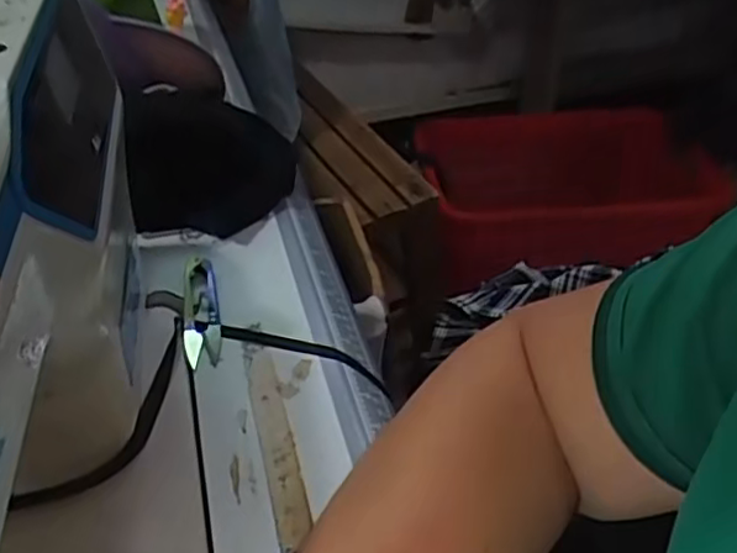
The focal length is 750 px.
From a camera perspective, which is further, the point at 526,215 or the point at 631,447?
the point at 526,215

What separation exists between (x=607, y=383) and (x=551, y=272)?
0.43 metres

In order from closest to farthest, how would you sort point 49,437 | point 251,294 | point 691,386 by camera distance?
1. point 691,386
2. point 49,437
3. point 251,294

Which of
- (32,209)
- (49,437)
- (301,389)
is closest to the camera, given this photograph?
(32,209)

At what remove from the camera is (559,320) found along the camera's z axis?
1.220 ft

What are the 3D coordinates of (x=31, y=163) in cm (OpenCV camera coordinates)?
(-11.9, -4.0, 26.4)

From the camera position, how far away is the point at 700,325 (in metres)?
0.28

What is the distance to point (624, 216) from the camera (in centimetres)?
138.9

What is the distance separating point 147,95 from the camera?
60.5 cm

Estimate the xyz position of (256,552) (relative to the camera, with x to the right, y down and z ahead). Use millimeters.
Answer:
(-54, 133, 363)

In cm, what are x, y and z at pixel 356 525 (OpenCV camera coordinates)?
(-0.5, 10.7, 32.3)

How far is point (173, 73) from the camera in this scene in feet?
2.18

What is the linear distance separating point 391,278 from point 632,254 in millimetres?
473

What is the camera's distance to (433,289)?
4.449 feet

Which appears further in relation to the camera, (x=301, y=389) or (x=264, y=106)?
(x=264, y=106)

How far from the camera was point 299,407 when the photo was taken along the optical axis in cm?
43.5

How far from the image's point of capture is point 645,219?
1416 millimetres

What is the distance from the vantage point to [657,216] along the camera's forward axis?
1.44 meters

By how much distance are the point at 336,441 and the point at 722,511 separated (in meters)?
0.21

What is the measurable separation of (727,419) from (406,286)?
3.491ft

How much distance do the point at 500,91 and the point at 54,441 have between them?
5.278 feet

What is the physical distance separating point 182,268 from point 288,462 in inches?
7.51

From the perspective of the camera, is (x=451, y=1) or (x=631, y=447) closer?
(x=631, y=447)
